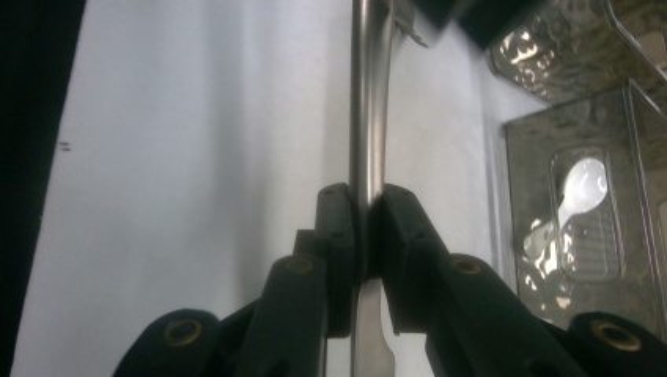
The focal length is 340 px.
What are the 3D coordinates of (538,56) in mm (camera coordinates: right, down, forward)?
(145, -93, 239)

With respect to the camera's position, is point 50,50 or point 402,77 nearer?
point 50,50

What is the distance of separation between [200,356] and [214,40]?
0.12 metres

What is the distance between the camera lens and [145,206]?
111 millimetres

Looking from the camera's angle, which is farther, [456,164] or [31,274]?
[456,164]

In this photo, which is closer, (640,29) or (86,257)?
(86,257)

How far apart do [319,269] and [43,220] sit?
0.09m

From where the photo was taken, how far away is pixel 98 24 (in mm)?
111

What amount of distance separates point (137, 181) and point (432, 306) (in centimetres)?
9.8

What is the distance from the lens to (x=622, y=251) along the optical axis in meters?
0.19

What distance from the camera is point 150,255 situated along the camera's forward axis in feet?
0.36

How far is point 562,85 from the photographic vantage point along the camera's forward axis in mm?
270

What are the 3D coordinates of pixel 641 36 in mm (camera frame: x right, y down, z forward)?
(358, -177, 396)

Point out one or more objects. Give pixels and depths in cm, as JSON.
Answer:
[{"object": "handle", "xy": [370, 95], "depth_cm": 7.9}]

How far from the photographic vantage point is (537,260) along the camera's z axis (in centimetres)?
22.2

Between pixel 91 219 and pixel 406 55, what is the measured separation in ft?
0.58

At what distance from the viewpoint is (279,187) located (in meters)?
0.14

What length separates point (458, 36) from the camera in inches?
9.46
